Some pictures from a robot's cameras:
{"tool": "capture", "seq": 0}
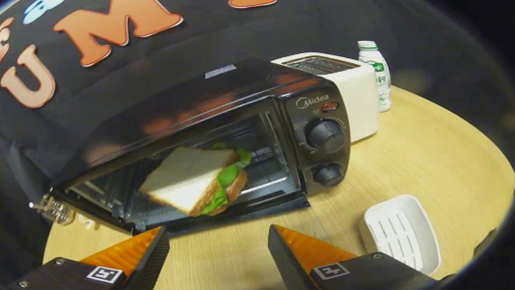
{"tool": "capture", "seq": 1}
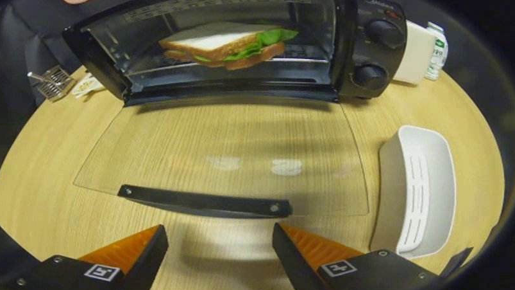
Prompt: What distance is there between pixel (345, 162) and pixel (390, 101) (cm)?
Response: 14.4 centimeters

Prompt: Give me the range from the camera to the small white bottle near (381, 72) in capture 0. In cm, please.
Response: 33.5 centimeters

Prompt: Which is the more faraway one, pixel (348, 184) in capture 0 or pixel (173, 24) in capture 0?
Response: pixel (173, 24) in capture 0

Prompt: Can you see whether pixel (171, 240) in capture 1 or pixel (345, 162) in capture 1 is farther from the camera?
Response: pixel (345, 162) in capture 1

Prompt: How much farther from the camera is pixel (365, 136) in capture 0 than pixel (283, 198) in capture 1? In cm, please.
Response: 15.4 centimeters

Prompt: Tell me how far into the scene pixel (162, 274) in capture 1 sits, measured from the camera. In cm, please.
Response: 14.6 centimeters

